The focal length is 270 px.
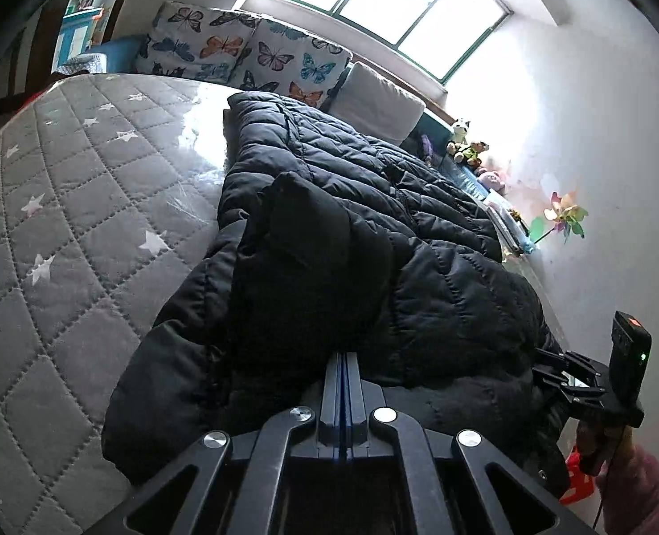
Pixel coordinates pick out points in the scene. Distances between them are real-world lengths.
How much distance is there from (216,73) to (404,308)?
1735 millimetres

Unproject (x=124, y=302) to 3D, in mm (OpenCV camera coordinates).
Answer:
(-126, 19, 132)

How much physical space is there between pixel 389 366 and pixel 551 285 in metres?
1.87

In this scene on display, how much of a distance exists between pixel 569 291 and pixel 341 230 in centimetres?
187.3

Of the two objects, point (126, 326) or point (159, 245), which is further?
point (159, 245)

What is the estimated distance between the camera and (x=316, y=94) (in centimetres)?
147.2

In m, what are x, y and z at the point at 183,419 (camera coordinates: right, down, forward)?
(-0.060, 0.060, 0.087)

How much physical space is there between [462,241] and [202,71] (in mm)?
1659

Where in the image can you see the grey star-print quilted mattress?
(71, 193)

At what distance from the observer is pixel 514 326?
169 mm

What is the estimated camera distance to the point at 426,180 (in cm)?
40.8

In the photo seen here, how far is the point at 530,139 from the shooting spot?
5.166 ft

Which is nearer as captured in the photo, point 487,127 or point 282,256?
point 282,256

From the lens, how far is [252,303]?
0.354 ft

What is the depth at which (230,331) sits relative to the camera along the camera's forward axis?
0.11 m

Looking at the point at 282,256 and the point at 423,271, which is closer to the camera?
the point at 282,256

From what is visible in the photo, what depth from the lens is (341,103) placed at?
1579mm

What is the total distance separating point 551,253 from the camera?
4.549 feet
